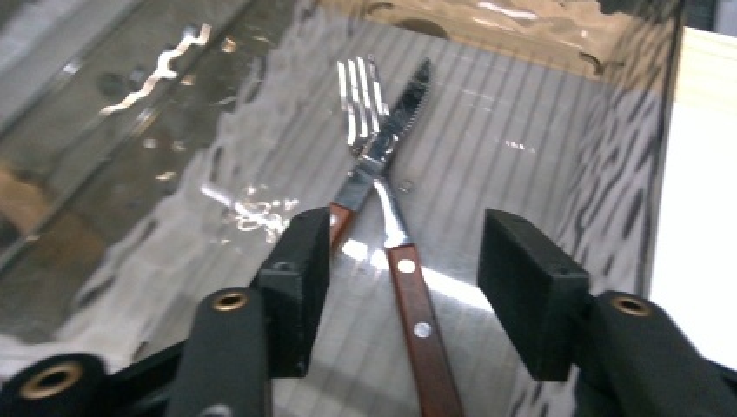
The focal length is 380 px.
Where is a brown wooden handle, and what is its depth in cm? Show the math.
Pixel: (431, 367)
Edges: (406, 336), (438, 329)
Apparent span = sqrt((438 - 406)**2 + (336 - 329)**2) = 33 px
True span ~ 1.4 cm
Depth = focal length * true span / apparent span = 380 * 1.4 / 33 = 16.1 cm
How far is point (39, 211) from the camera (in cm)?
13.7
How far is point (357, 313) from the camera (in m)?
0.163
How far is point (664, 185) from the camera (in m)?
0.183
